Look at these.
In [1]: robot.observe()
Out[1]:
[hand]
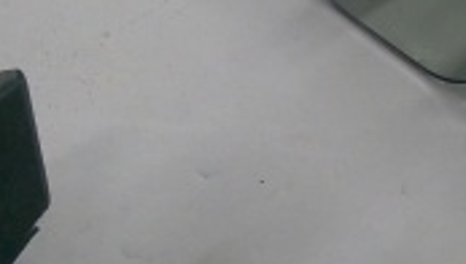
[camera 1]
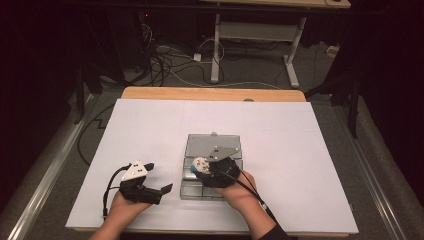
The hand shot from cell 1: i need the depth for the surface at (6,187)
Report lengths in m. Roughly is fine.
0.07 meters

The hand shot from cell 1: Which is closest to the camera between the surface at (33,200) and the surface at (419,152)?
the surface at (33,200)

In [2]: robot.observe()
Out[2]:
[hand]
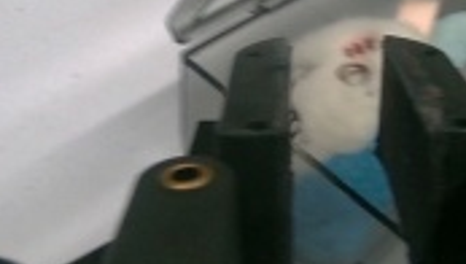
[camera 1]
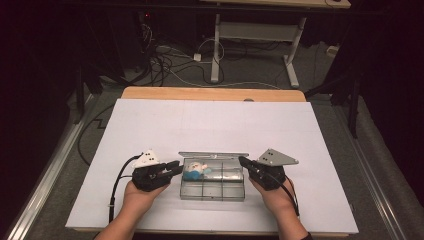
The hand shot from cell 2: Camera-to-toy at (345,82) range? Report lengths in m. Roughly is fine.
0.14 meters

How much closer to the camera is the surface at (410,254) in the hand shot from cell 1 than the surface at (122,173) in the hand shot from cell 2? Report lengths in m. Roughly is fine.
0.05 meters

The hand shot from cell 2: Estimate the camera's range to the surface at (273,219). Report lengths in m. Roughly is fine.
0.08 meters

